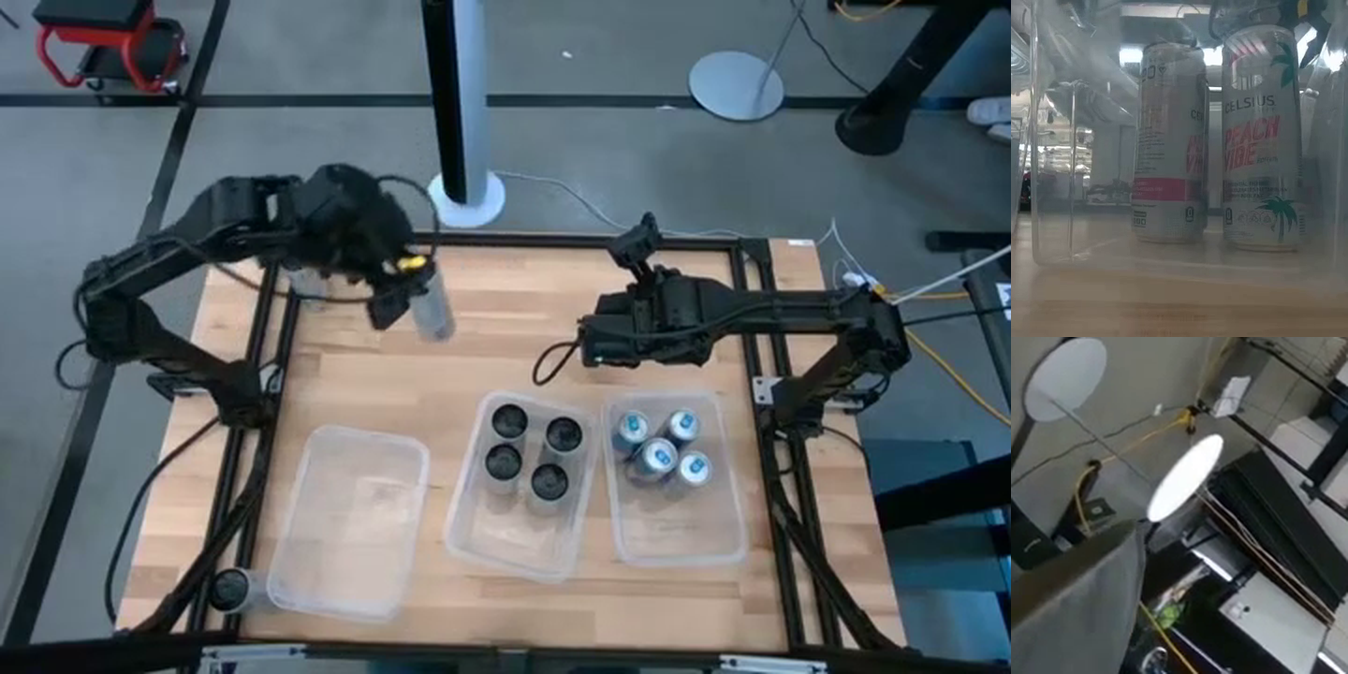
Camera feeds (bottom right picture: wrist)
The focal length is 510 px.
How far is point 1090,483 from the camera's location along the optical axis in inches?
117.68

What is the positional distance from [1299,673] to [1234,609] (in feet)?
2.46

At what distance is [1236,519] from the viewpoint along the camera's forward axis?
16.149 ft

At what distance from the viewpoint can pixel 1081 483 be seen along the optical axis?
288.6cm

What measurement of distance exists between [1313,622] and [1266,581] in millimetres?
590

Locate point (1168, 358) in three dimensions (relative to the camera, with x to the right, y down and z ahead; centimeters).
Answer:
(-5.4, -77.0, 267.7)

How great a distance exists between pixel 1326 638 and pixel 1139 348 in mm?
3736

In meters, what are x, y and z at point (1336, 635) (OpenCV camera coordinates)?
(1.557, 1.284, 5.052)

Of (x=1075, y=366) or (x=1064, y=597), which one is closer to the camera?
(x=1064, y=597)

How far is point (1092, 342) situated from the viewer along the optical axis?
2.08 metres

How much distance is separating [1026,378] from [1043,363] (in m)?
0.09

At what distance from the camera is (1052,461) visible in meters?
2.50

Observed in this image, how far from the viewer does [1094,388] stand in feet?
7.65

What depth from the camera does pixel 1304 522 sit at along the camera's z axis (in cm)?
490.0

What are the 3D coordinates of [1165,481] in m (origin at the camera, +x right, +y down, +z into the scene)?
(-0.043, -0.085, 1.823)

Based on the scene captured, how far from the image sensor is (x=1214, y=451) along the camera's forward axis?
199.4 centimetres

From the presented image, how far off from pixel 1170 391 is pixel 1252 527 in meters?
2.26

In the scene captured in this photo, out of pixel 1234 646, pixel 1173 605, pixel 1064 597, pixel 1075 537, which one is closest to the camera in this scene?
pixel 1064 597

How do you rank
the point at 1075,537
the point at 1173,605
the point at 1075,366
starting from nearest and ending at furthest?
the point at 1075,366 < the point at 1173,605 < the point at 1075,537

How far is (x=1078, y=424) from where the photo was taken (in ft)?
8.02

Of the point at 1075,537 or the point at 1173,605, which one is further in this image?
the point at 1075,537

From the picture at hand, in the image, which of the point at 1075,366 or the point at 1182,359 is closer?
the point at 1075,366

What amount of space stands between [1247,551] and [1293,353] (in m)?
2.22
